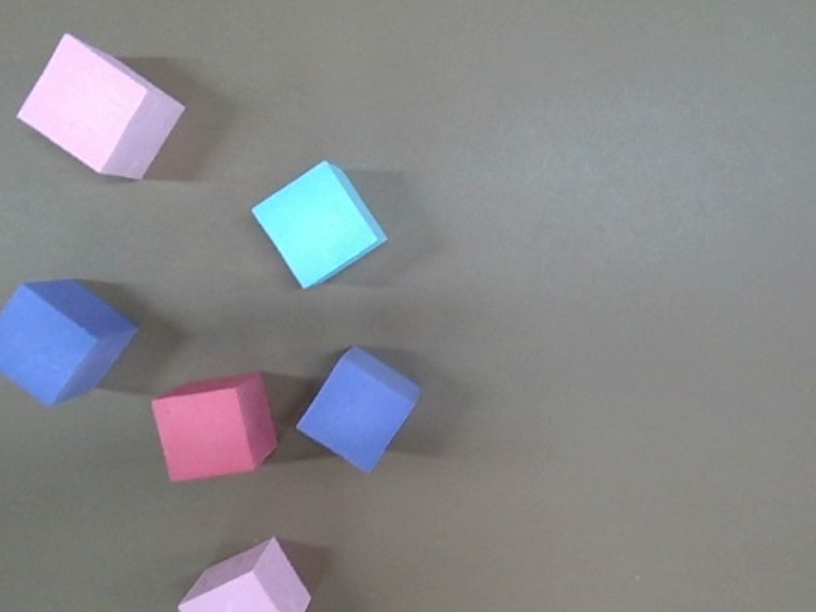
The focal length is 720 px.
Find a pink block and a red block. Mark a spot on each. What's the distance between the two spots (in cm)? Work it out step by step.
Pink block: pixel (89, 104), depth ≈ 44.6 cm
Red block: pixel (213, 422), depth ≈ 48.8 cm
Offset in the image plane ≈ 21.2 cm
Depth offset = 48.8 - 44.6 = 4.2 cm
Distance = √(offset in the image plane² + depth offset²) = √(21.2² + 4.2²) = 21.6 cm
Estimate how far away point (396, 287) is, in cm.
53.1
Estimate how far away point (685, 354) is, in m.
0.546
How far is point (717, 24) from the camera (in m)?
0.502
